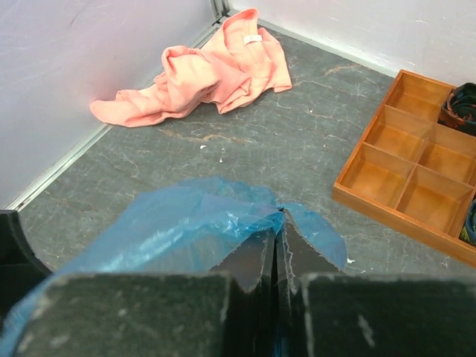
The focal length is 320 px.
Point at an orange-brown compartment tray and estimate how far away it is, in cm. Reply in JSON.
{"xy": [419, 166], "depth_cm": 46.2}
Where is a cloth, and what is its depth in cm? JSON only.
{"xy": [221, 74], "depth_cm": 55.4}
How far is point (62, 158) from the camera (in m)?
0.591
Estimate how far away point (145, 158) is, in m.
0.568
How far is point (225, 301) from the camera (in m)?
0.033
